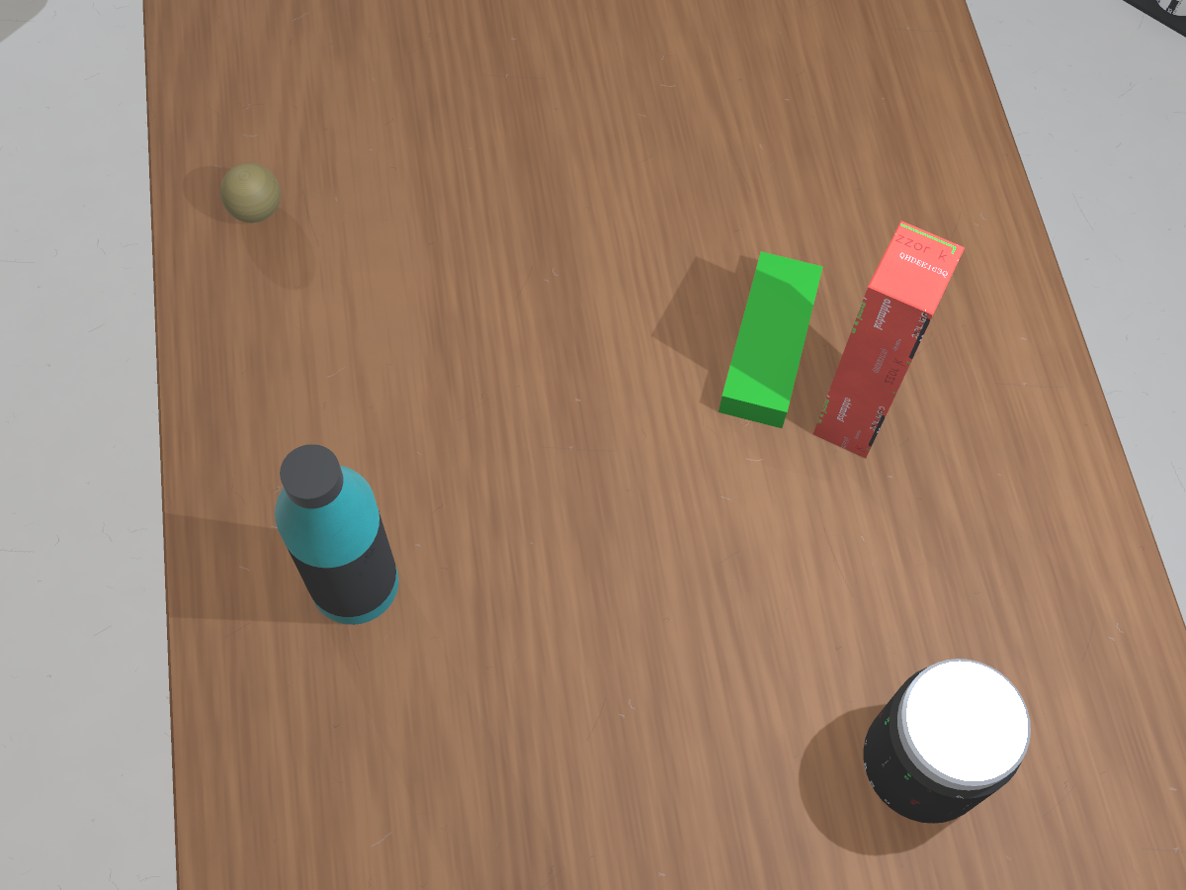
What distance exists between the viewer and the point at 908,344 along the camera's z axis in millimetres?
772

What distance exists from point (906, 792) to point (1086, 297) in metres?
1.132

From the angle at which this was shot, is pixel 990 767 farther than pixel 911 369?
No

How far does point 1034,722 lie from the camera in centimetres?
83.4

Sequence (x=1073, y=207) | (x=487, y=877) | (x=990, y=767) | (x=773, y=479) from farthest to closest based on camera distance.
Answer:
1. (x=1073, y=207)
2. (x=773, y=479)
3. (x=487, y=877)
4. (x=990, y=767)

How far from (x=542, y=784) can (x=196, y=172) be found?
1.606ft

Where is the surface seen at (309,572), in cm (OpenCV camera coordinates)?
(-15.5, 6.9, 77.3)

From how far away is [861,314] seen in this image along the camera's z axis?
770 mm

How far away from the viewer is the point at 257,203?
94.1 cm

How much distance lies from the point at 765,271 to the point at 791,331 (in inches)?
1.87

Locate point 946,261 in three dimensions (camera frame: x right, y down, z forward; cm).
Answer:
(18.8, -9.7, 75.2)

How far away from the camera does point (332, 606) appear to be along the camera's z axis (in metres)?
0.822

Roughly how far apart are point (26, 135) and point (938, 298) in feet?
4.725

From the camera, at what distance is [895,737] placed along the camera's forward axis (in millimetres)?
748

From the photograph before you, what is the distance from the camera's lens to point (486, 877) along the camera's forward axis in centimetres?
79.1

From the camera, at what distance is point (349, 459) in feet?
2.943
